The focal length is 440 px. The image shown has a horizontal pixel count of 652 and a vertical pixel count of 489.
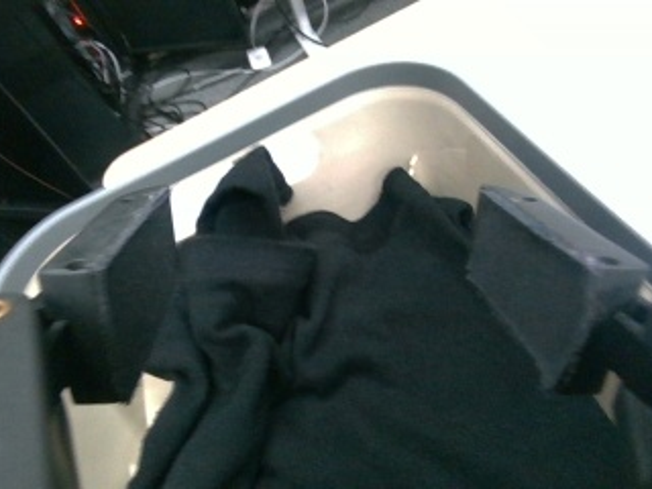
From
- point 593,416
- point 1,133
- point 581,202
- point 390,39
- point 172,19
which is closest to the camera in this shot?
point 581,202

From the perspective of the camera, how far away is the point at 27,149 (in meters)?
0.998

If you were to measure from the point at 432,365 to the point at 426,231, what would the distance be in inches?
2.23

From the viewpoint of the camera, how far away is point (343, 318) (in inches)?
7.44

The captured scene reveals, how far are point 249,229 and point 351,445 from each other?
0.093m

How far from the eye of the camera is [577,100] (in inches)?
9.90

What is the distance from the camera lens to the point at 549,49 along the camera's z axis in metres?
0.280

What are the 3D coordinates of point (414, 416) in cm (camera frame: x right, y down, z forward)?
(3.3, 6.4, 16.7)

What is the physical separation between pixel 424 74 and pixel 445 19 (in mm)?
199

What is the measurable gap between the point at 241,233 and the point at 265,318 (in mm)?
37

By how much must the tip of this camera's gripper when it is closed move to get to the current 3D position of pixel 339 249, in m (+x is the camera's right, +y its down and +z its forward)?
(0.007, 0.007, 0.096)

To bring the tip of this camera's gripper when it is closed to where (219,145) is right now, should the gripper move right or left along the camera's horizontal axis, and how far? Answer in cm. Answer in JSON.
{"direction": "left", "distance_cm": 4.3}

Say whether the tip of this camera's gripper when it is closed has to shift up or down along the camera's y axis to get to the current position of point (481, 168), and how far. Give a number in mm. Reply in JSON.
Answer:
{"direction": "up", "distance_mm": 23}

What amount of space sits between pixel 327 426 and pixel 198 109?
1497mm

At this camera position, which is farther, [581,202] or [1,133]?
[1,133]

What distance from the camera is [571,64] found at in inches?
10.55

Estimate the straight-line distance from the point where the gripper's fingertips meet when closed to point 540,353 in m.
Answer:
0.054

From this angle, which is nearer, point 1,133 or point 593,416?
point 593,416

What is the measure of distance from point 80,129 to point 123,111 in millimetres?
309

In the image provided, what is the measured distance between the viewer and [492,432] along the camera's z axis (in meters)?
0.157

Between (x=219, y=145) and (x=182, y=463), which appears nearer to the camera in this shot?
(x=182, y=463)

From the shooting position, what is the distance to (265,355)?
0.578 ft

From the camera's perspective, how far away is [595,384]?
0.083 meters

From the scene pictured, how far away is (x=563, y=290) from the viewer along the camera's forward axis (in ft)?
0.269

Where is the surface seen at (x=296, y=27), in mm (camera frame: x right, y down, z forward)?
(-106, -761, 1544)

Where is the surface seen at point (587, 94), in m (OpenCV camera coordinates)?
(0.145, -0.083, 0.252)

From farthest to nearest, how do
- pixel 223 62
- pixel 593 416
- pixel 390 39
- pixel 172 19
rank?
pixel 223 62
pixel 172 19
pixel 390 39
pixel 593 416
